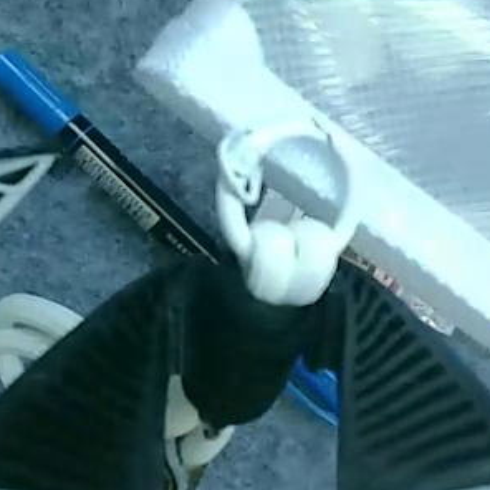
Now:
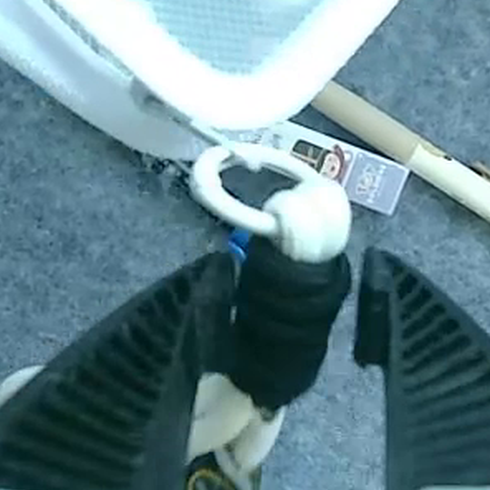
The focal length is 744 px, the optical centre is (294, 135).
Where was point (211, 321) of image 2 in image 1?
on the gripper
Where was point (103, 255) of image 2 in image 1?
hidden
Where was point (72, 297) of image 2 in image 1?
hidden
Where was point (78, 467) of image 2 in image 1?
on the gripper
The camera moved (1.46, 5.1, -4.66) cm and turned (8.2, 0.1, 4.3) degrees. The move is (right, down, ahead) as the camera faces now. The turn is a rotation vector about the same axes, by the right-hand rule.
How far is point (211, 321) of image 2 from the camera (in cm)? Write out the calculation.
In image 1: it moves with the camera, so can't triangulate
Depth ≈ 11.4 cm
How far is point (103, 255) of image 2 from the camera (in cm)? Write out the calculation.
In image 1: hidden, so can't triangulate
Depth ≈ 24.5 cm
